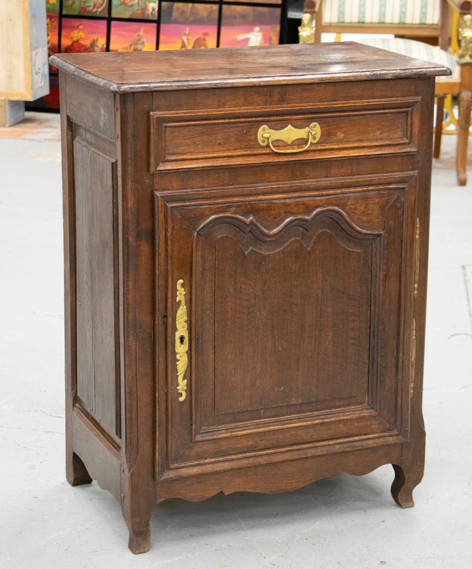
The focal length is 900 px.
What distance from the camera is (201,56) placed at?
2.14m

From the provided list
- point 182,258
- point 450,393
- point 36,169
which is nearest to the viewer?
point 182,258

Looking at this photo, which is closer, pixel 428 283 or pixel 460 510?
pixel 460 510

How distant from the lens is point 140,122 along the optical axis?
5.79ft

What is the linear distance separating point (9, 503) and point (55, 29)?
4896 millimetres

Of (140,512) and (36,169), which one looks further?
(36,169)

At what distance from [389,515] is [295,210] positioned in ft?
2.63

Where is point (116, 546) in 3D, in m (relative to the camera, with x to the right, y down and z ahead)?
(-0.27, 0.59, 2.04)

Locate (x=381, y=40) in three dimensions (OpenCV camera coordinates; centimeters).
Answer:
(76, -127, 470)

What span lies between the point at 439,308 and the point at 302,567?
5.47 feet

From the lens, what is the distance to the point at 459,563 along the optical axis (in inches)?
78.9

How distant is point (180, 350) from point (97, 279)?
26 cm

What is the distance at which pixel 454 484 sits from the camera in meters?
2.34

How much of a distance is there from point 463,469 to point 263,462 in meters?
0.66

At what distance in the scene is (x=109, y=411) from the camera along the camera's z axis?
6.72 feet

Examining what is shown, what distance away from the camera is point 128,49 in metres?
6.31

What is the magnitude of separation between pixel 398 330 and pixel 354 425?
0.81ft

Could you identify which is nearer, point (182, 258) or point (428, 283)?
point (182, 258)

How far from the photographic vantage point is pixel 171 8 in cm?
626

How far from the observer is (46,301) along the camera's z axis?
3.39 m

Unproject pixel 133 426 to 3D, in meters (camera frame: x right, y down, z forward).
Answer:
(-0.22, 0.30, 1.93)

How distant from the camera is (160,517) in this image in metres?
2.17

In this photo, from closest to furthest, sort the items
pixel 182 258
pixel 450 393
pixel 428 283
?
1. pixel 182 258
2. pixel 450 393
3. pixel 428 283
